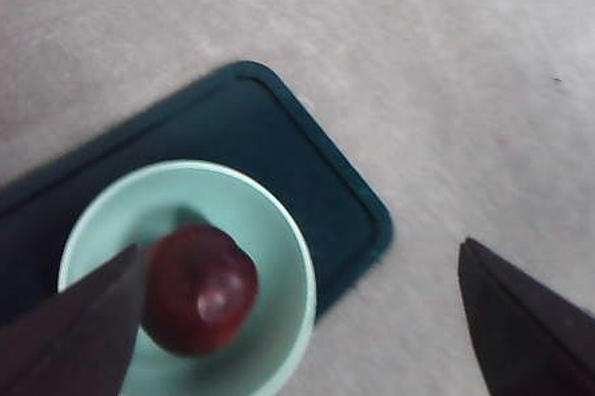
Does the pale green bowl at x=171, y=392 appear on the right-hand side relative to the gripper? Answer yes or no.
No
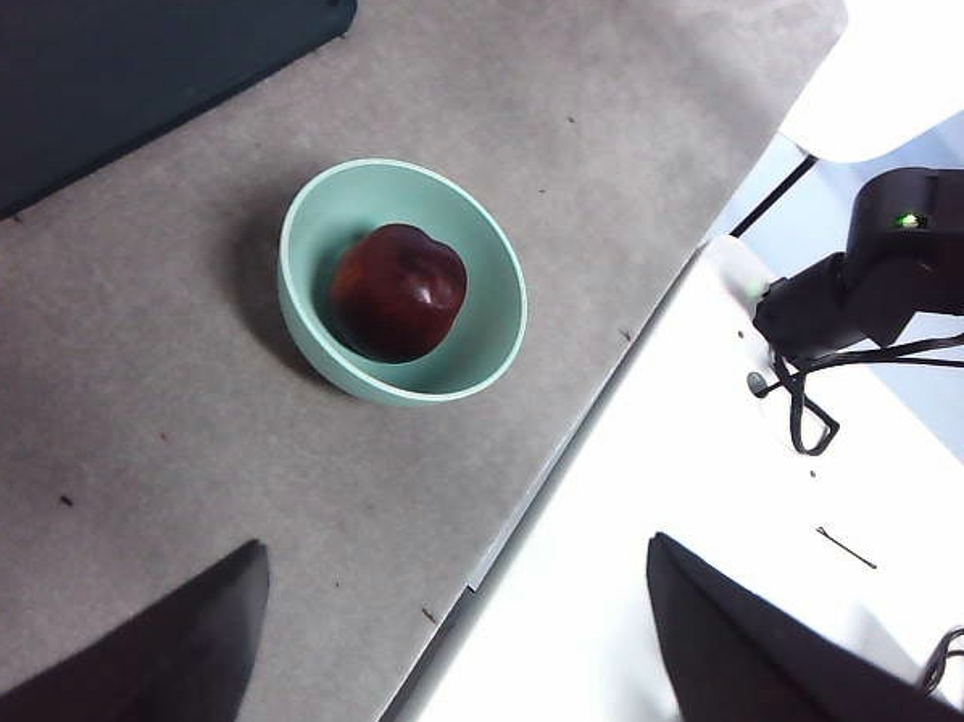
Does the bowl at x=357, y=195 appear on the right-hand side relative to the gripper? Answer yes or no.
No
